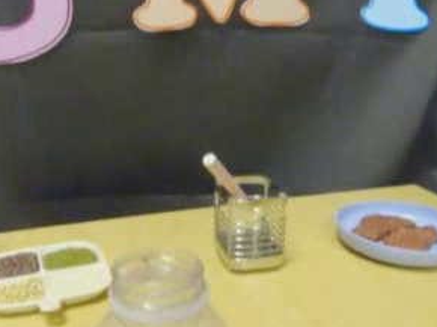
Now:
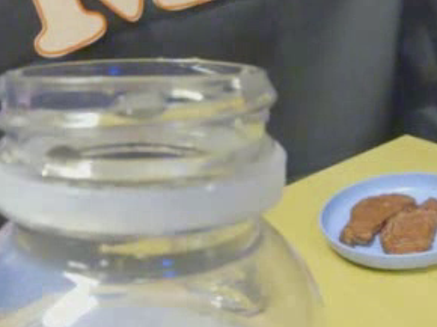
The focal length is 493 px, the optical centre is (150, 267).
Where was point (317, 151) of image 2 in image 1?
[337, 175]
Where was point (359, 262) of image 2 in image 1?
[361, 252]
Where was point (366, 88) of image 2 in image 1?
[392, 135]
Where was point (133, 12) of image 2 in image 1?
[221, 15]
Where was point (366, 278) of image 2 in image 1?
[364, 263]
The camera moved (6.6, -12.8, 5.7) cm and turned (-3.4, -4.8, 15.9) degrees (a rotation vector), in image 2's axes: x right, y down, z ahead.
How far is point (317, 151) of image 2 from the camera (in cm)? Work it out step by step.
Same point in image 1: (337, 175)
Lens distortion: too large to triangulate
Depth ~ 81.9 cm
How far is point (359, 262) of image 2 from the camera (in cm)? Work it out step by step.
Same point in image 1: (361, 252)
Lens distortion: too large to triangulate
Depth ~ 49.8 cm
